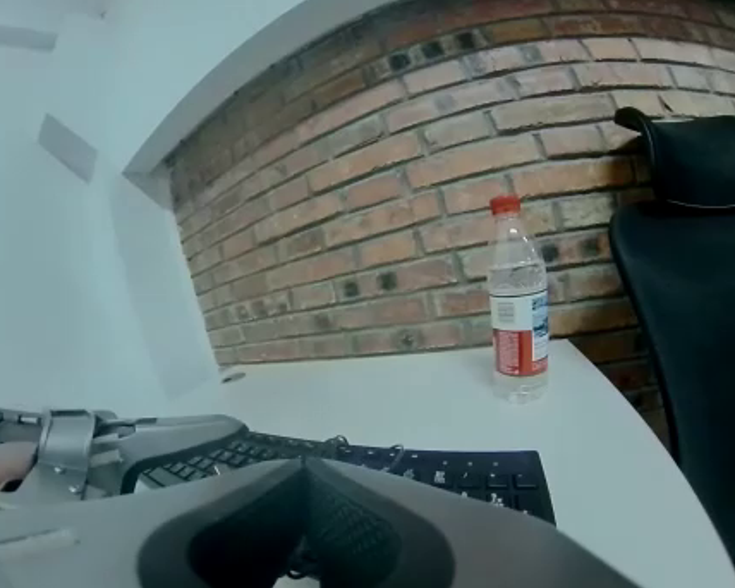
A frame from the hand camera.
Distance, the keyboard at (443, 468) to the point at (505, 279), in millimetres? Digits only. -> 210
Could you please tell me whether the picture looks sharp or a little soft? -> The picture looks a little soft, with fine details somewhat blurred.
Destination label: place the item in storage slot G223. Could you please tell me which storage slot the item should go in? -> Slot G223.
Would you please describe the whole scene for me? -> A white desk stands against a brick wall, with a clear plastic bottle with a red cap and a black keyboard on it. A black chair is on the right, and grey gripper parts fill the bottom of the view. The left side of the view is mostly pale and white.
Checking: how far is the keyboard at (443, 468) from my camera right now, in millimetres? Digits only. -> 174
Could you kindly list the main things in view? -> Bottle, keyboard, desk, chair, brick wall and gripper parts.
